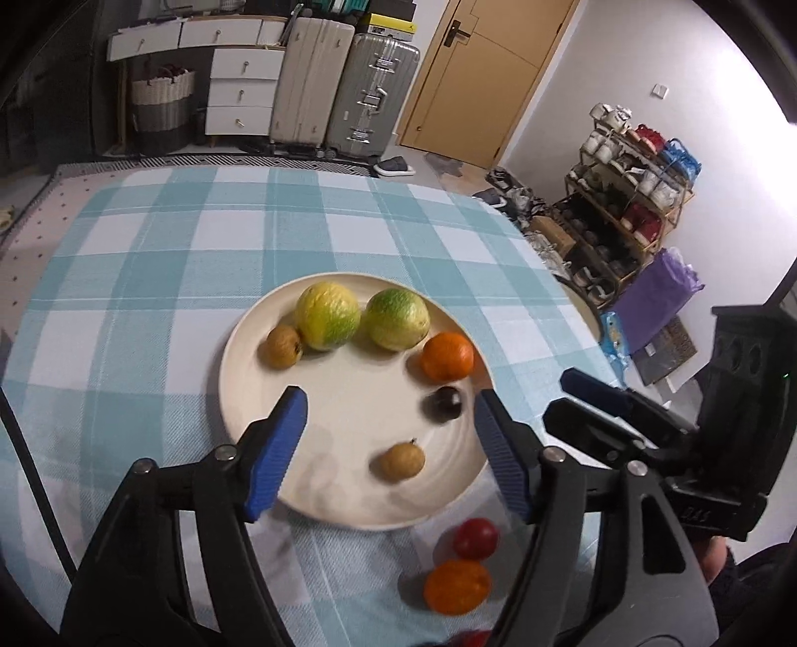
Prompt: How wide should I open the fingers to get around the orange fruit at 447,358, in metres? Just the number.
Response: 0.041

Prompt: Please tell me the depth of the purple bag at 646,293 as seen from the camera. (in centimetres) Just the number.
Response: 105.9

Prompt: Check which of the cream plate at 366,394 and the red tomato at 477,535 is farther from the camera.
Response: cream plate

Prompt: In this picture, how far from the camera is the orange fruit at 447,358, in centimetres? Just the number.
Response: 22.3

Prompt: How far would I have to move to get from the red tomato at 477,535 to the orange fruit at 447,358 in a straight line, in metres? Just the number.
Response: 0.130

